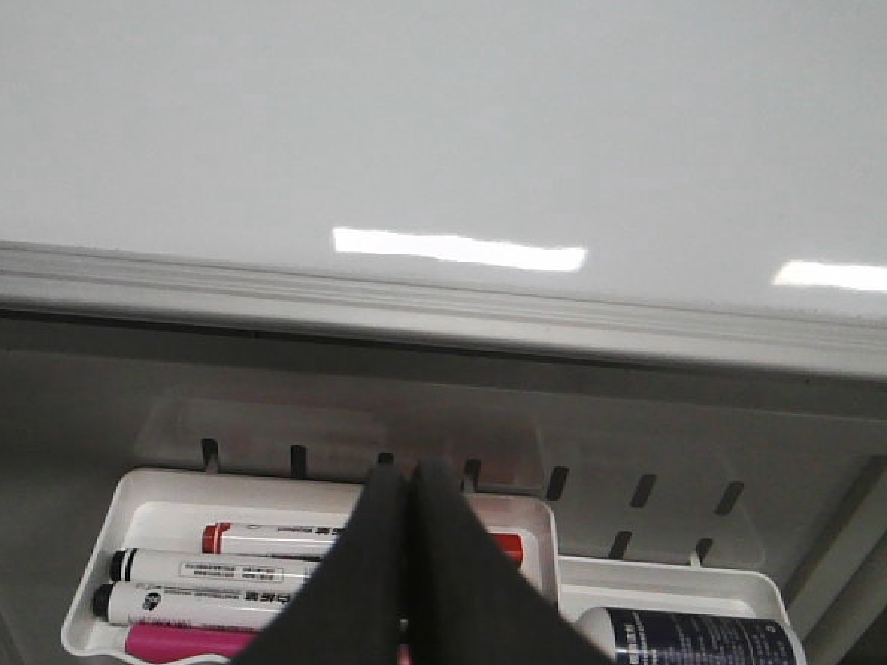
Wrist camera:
- After a quarter turn clockwise of the image, which of the dark blue bottle near (701, 652) or the red marker near (291, 537) lies closer to the right edge?
[A] the red marker
[B] the dark blue bottle
- A
- Dragging a cursor across the photo from the right edge to the left edge, which would it pass first, the red marker near (291, 537) or the dark blue bottle near (701, 652)?
[A] the red marker
[B] the dark blue bottle
- B
- If the dark blue bottle near (701, 652) were knocked directly away from the red marker near (291, 537), would it slide toward the left or right edge of the picture?
[A] left
[B] right
- B
